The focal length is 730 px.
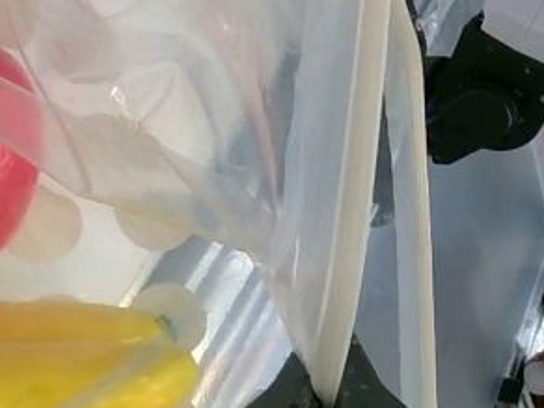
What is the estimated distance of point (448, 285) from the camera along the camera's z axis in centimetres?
65.3

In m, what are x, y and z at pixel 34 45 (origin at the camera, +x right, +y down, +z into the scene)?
(-0.096, -0.065, 0.308)

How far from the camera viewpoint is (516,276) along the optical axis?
2.667 feet

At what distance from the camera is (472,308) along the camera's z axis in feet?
2.318

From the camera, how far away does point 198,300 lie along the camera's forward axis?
1.290 feet

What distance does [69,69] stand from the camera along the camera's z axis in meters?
0.316

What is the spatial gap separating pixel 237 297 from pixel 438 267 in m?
0.273

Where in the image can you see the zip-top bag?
(235, 62)

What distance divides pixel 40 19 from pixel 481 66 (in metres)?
0.234

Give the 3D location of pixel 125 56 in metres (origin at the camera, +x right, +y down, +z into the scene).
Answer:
(-0.064, -0.065, 0.330)

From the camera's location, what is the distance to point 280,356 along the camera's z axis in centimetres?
44.8

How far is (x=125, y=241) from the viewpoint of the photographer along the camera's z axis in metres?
0.352

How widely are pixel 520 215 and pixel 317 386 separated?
743 mm

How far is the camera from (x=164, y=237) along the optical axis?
14.47 inches
